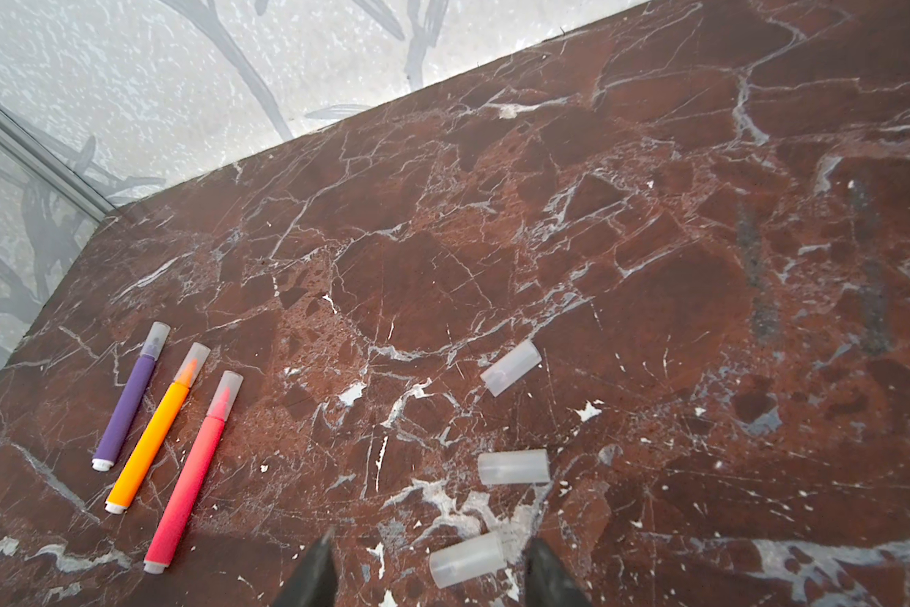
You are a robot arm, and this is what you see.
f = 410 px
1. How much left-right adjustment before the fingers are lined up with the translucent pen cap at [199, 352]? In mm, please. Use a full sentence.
Laterally, the translucent pen cap at [199, 352] lies away from the gripper tips by 207 millimetres left.
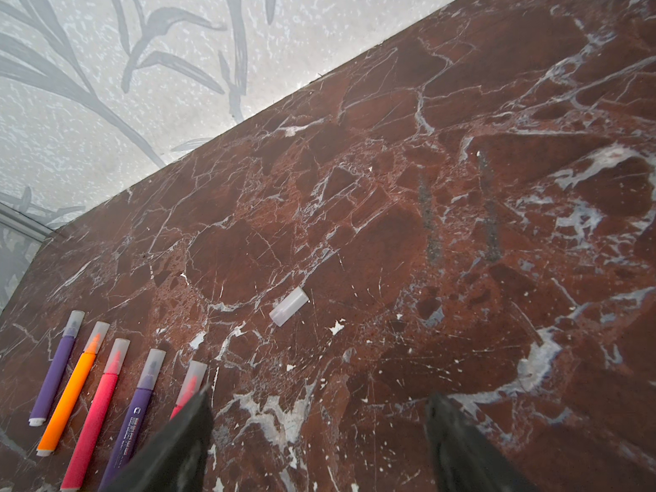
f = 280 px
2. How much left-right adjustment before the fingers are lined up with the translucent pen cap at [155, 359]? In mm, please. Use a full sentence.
Laterally, the translucent pen cap at [155, 359] lies away from the gripper tips by 171 millimetres left.
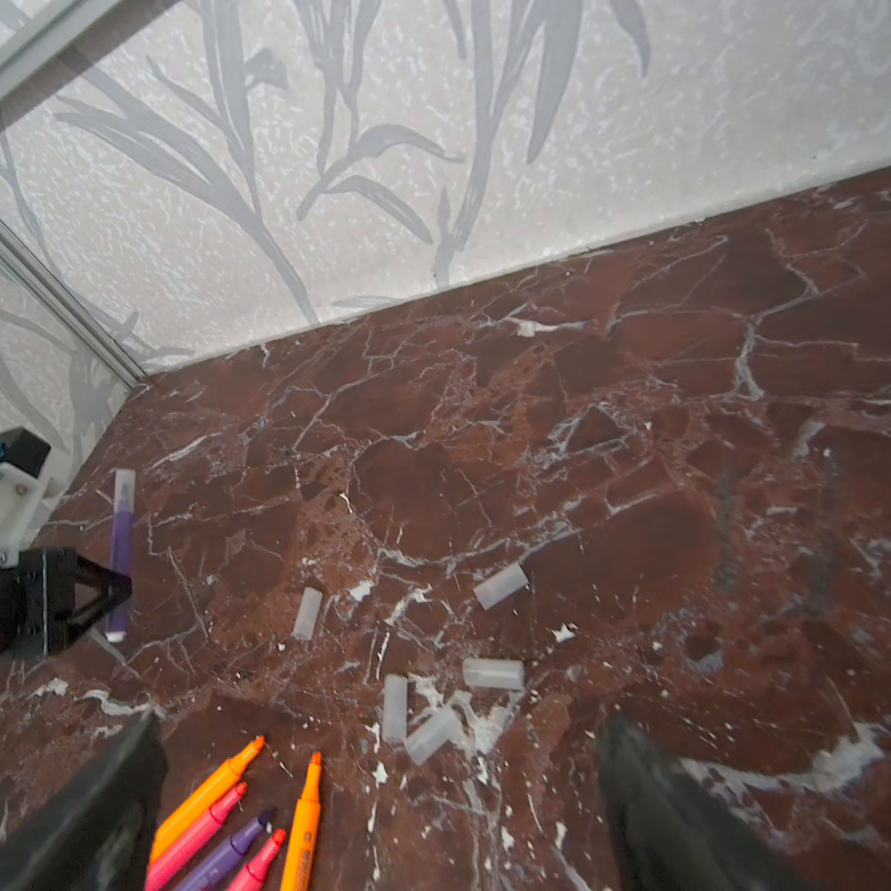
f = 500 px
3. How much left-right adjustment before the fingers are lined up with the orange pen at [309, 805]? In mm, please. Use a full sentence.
Laterally, the orange pen at [309, 805] lies away from the gripper tips by 42 millimetres left.
